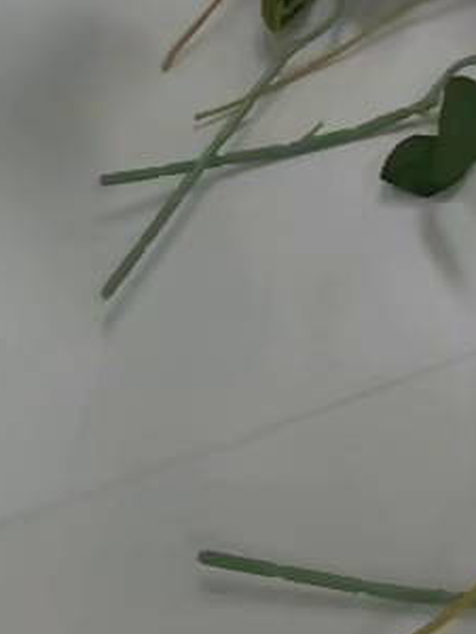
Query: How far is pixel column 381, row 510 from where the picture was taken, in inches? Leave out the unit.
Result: 13
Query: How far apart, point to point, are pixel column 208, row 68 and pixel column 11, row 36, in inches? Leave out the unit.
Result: 6
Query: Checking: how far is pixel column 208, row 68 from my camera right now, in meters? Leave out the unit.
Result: 0.46
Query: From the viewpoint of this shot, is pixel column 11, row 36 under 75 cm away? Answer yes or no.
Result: yes
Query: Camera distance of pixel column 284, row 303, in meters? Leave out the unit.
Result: 0.37
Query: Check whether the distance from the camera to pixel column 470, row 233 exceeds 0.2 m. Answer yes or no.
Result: yes
